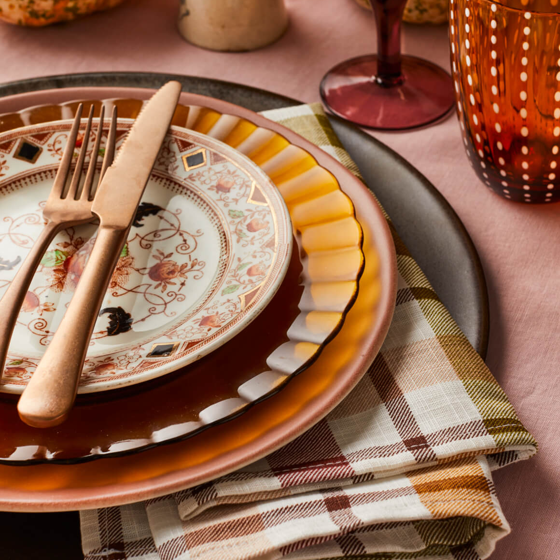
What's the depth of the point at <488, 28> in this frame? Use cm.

66.6

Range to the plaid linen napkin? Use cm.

55.8

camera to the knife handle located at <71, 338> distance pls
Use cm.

55.2

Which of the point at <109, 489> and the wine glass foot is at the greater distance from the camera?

wine glass foot

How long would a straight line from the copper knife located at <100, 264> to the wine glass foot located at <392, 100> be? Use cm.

30.2

